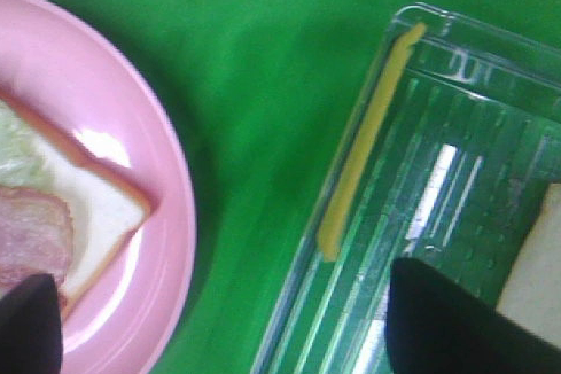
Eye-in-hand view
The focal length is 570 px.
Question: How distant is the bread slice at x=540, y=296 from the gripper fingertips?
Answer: The bread slice at x=540, y=296 sits 202 millimeters from the gripper's fingertips.

